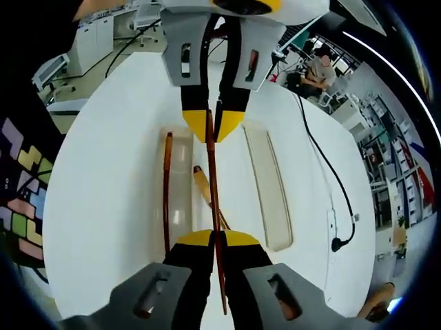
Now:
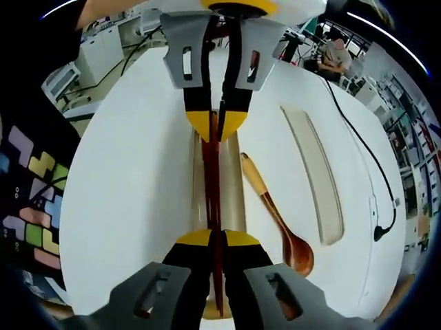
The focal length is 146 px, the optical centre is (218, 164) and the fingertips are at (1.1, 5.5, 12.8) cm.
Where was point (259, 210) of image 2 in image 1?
[206, 216]
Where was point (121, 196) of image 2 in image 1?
[101, 195]
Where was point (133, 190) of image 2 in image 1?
[110, 190]
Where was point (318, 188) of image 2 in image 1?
[267, 201]
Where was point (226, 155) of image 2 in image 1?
[183, 165]
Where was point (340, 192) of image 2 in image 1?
[291, 205]
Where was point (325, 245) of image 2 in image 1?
[271, 251]
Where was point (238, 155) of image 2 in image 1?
[190, 167]
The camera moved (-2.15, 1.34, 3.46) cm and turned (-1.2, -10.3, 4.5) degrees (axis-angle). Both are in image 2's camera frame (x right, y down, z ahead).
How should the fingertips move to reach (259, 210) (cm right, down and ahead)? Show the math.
Same point in image 1: (206, 216)
Lens distortion: too large to triangulate
Depth: about 15.3 cm
Right of the camera: about 4.6 cm
Down from the camera: about 5.2 cm
From the fingertips = (right, down, depth) - fingertips = (4.6, 5.2, 15.3) - (1.1, 5.5, 12.8) = (3.5, -0.3, 2.5) cm
Would closing now pinch that exact spot? no
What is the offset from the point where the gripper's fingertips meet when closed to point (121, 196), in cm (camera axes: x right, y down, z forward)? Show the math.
Same point in image 1: (101, 195)
Lens distortion: too large to triangulate
Depth: about 14.1 cm
Right of the camera: about -11.3 cm
Down from the camera: about 3.7 cm
From the fingertips = (right, down, depth) - fingertips = (-11.3, 3.7, 14.1) - (1.1, 5.5, 12.8) = (-12.4, -1.8, 1.3) cm
Would closing now pinch that exact spot? no
